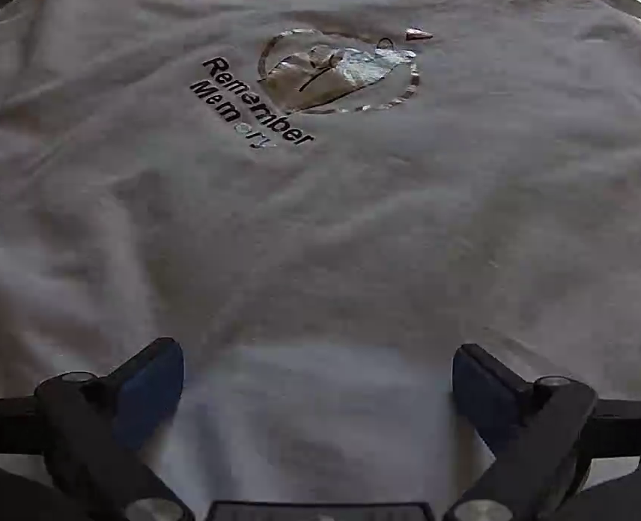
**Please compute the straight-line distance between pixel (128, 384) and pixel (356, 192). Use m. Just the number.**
0.122

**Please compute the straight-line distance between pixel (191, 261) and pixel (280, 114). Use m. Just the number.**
0.086

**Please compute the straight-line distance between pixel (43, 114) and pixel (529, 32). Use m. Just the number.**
0.269

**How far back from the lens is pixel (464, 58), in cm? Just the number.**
27.0

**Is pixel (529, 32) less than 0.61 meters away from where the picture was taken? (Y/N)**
Y

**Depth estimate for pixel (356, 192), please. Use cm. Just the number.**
20.3

